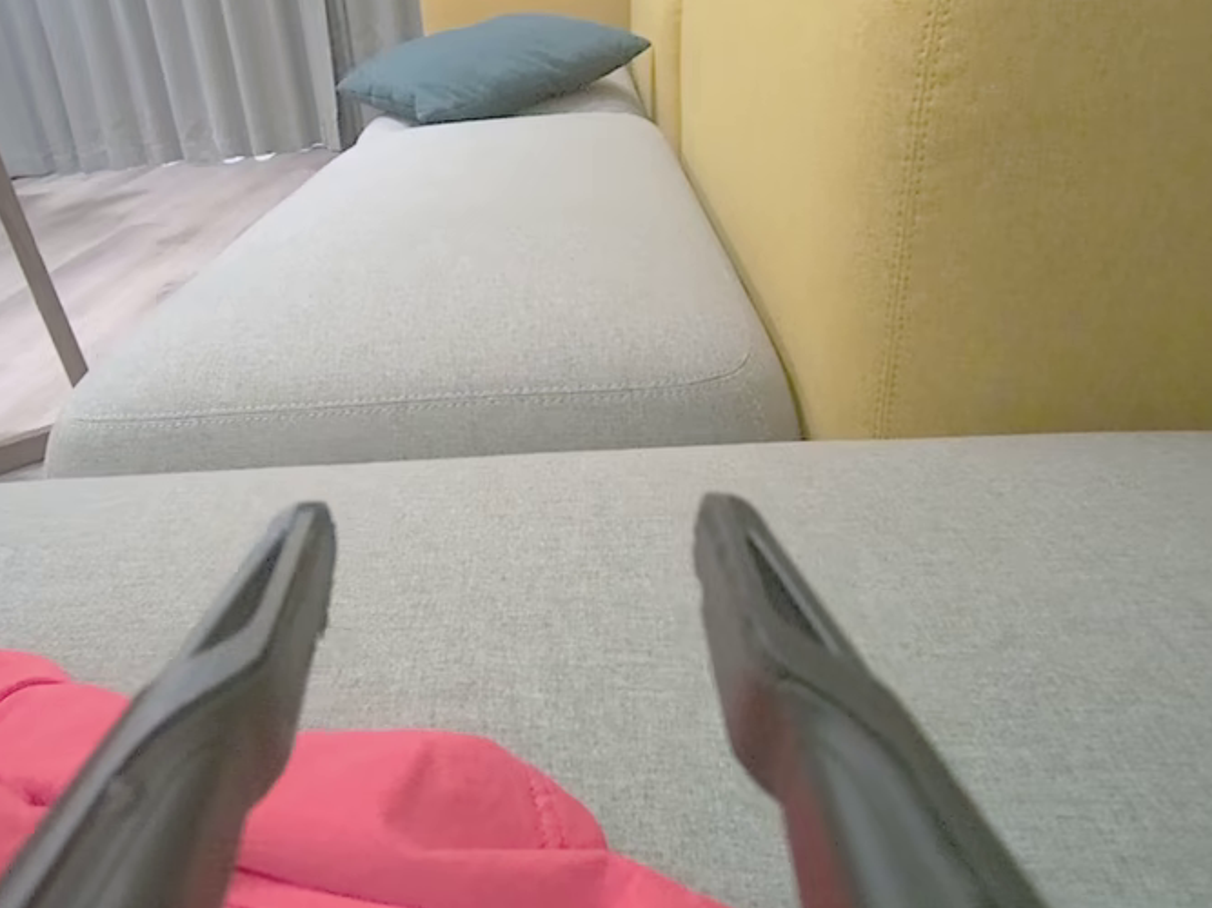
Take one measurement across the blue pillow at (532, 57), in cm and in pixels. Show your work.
True size ~ 51.0 cm
Edge pixels: (368, 103), (625, 31)
Size in pixels = sqrt((625 - 368)**2 + (103 - 31)**2) = 267 px
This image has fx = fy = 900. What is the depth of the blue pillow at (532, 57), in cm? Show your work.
Distance = focal length * true size / size in pixels = 900 * 51.0 / 267 = 171.9 cm
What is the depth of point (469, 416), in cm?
61.5
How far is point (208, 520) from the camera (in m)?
0.422
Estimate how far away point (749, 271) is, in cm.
80.7
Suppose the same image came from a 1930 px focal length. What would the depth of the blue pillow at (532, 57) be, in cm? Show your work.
Distance = focal length * true size / size in pixels = 1930 * 51.0 / 267 = 368.7 cm
